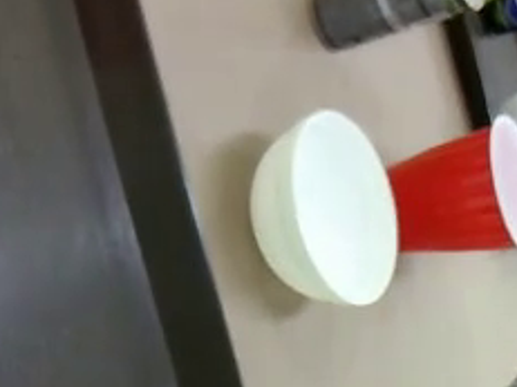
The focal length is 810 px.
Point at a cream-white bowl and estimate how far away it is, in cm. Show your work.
Pixel: (323, 202)
Opposite edges: (324, 112), (324, 300)
Size in the image = 300 - 112 = 188 px
Actual size ≈ 10.5 cm
Depth = focal length × actual size / size in the image = 810 × 10.5 / 188 = 45.2 cm
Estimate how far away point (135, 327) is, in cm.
38.6
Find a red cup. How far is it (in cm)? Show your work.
Pixel: (466, 195)
Opposite edges: (458, 139), (476, 250)
Size in the image = √((476 - 458)² + (250 - 139)²) = 112 px
Actual size ≈ 7.5 cm
Depth = focal length × actual size / size in the image = 810 × 7.5 / 112 = 54.2 cm
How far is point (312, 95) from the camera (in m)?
0.530
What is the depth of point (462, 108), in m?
0.739
